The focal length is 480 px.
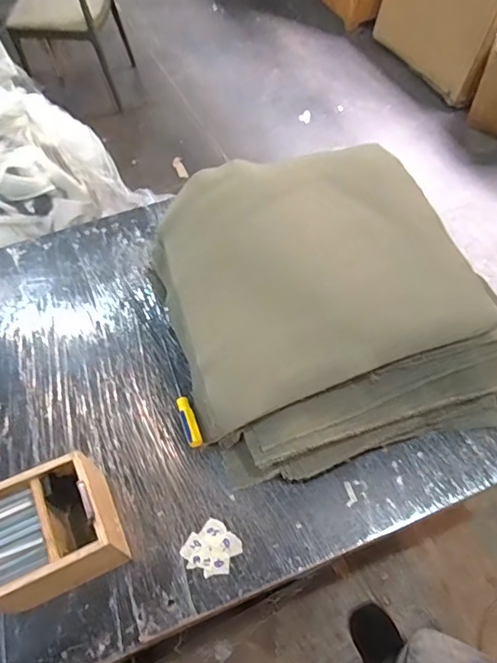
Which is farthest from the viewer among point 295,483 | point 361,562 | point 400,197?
point 361,562

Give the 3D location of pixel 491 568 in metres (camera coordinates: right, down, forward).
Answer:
(0.687, 0.669, 1.241)

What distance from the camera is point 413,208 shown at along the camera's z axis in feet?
3.603

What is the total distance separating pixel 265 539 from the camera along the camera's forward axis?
87.3 cm

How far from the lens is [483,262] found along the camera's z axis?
2345 mm

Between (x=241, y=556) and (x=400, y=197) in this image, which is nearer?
(x=241, y=556)

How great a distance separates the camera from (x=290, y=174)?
1.126 m

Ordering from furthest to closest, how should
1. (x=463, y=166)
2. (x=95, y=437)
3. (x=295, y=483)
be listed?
(x=463, y=166), (x=95, y=437), (x=295, y=483)

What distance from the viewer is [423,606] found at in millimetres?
1199

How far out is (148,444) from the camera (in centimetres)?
100.4

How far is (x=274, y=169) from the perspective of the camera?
3.738 ft

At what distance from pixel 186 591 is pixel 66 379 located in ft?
1.785

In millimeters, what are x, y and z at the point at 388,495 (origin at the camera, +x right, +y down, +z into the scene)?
(279, 326, 909)

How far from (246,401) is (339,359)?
19.5 cm

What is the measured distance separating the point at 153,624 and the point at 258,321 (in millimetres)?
579

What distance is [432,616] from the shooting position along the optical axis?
1.186 meters

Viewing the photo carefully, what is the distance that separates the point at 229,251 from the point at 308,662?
1.034 metres

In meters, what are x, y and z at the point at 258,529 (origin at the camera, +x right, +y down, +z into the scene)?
(0.019, 0.380, 0.885)

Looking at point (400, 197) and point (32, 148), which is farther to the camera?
point (32, 148)

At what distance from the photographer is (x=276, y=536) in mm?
875

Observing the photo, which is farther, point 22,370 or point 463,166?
point 463,166

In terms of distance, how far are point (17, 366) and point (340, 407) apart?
74.3 centimetres

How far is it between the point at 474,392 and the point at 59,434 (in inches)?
34.18
